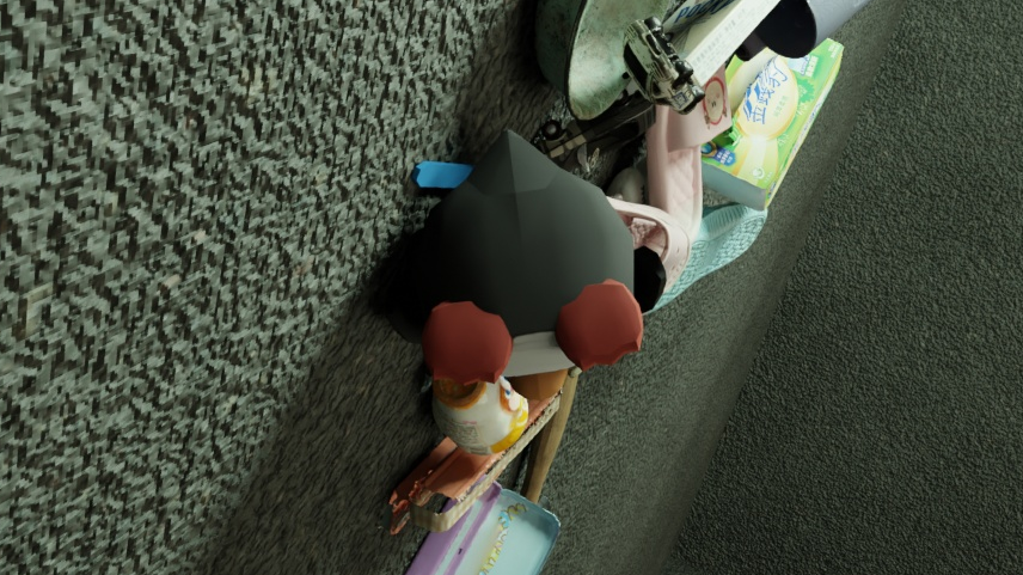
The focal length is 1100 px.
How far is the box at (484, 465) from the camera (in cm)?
85.0
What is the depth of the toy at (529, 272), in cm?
68.1
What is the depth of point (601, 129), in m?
0.739
